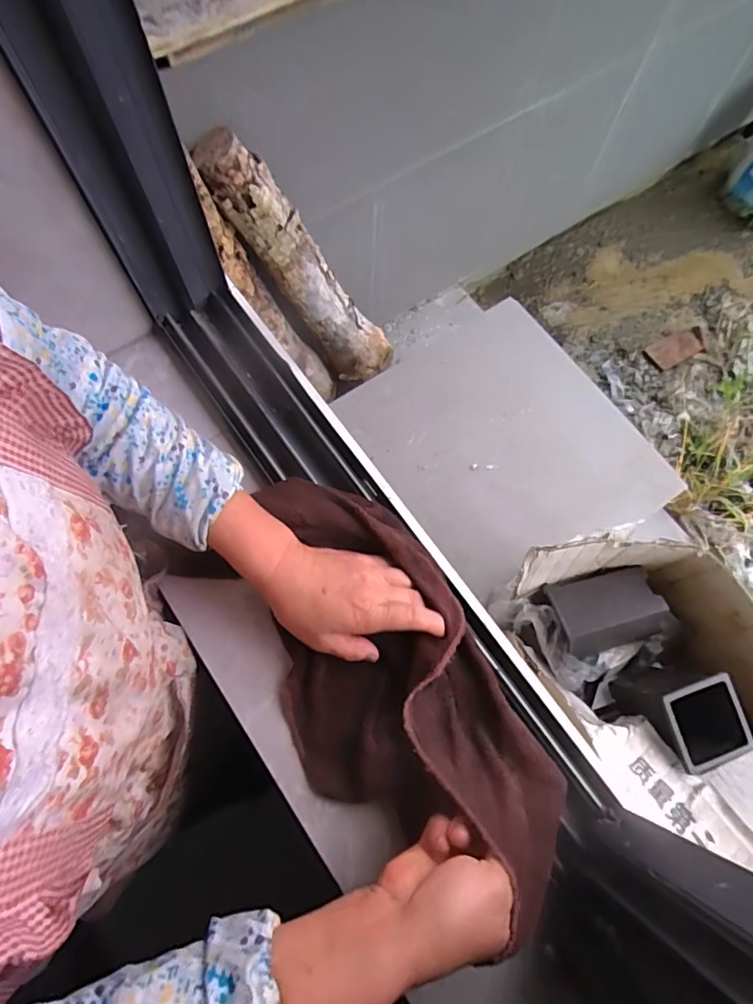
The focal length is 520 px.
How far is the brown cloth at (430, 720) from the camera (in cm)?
43.4
